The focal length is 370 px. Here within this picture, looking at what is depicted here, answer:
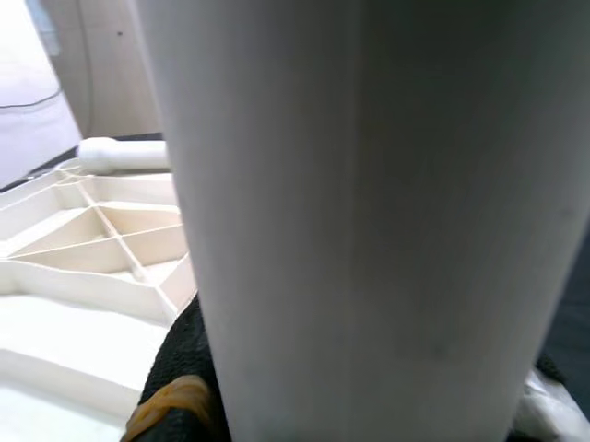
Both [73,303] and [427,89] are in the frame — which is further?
[73,303]

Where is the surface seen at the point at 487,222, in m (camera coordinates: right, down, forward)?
(0.023, 0.001, 0.045)

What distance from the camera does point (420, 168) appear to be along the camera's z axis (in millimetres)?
42

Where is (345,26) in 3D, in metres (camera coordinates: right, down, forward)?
(0.005, -0.019, 0.037)

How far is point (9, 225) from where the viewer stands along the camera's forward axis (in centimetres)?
31.5

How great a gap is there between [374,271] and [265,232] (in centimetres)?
1.5

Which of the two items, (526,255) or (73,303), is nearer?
(526,255)

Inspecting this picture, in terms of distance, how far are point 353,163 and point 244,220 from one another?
0.016 metres

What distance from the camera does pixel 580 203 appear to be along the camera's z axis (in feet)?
0.158

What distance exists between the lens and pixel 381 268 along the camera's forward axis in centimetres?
4.8

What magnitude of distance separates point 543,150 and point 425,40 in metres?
0.019

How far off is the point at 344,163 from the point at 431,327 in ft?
0.088

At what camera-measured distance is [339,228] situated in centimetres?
4.6

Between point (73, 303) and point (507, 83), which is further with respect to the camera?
point (73, 303)

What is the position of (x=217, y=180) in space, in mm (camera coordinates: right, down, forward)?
(-10, -5, 49)

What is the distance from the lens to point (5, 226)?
0.314 meters

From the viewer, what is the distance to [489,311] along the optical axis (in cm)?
5.1

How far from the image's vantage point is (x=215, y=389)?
0.062m

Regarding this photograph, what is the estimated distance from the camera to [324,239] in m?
0.048
